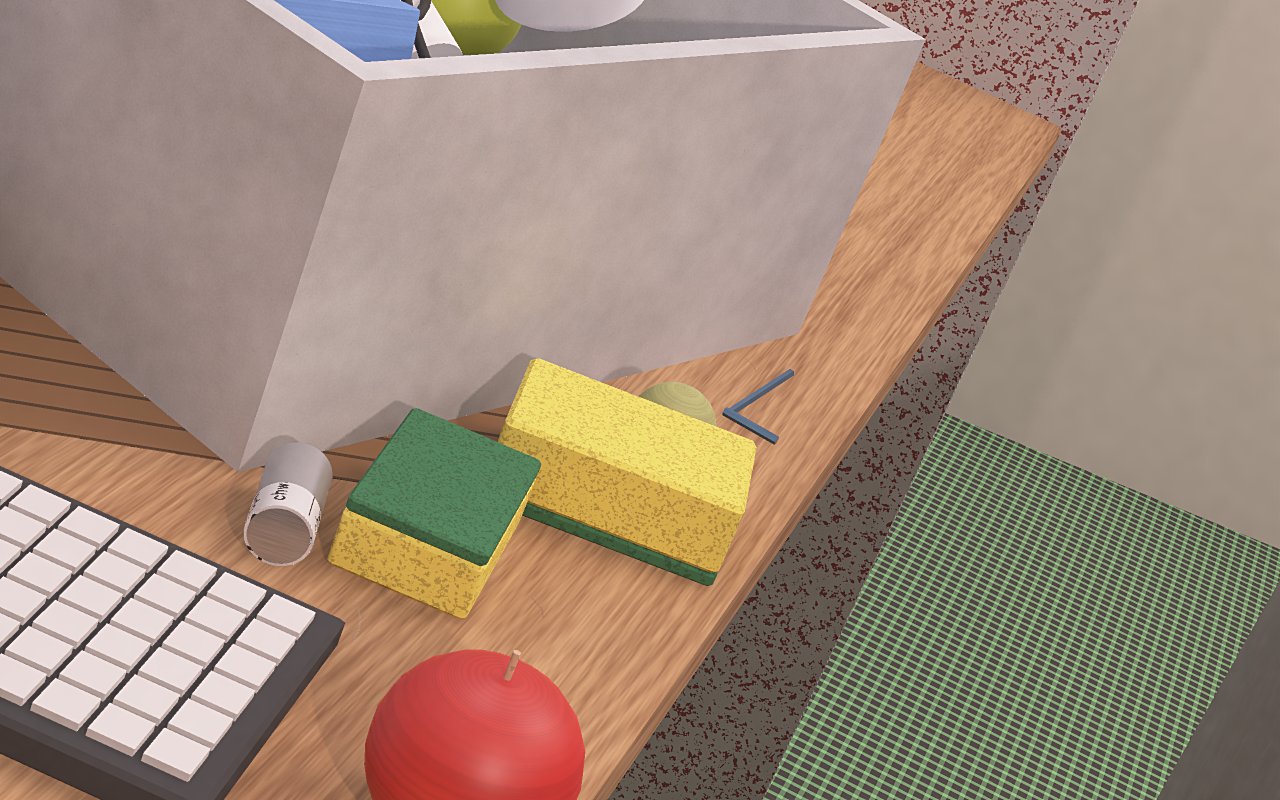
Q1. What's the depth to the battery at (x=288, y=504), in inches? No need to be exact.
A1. 34 inches

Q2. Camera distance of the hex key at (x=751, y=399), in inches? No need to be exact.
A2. 45 inches

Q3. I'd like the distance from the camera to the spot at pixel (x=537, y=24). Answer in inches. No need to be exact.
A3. 45 inches

